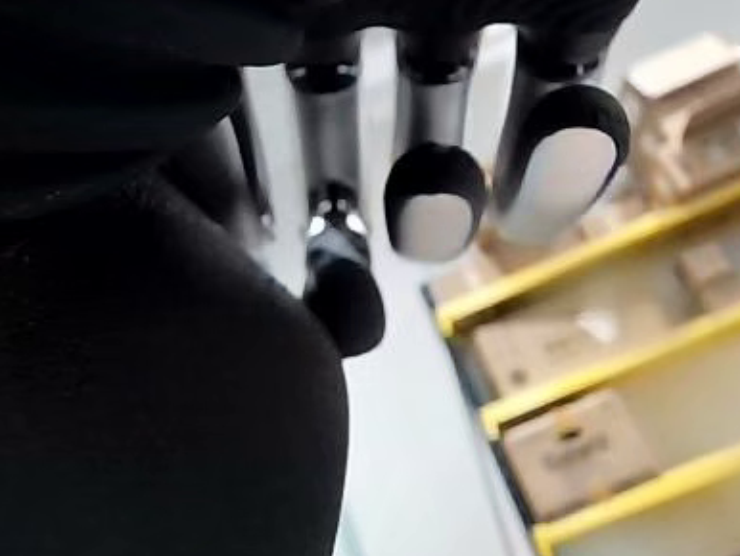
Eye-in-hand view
Pixel 54,139 from pixel 31,409, distance?
[A] 63 mm
[B] 29 mm
[B] 29 mm

Say the depth of pixel 227,77.
[A] 69 mm
[B] 101 mm
[A] 69 mm

Depth estimate for pixel 138,545, please.
[A] 114 mm
[B] 62 mm
[B] 62 mm

From where this photo was taken, how far away is pixel 10,278?
[A] 413 mm
[B] 226 mm
[C] 68 mm
[D] 124 mm
[C] 68 mm

Tell me if pixel 206,449 is beyond 96 mm from the camera.
[A] No
[B] Yes
[A] No

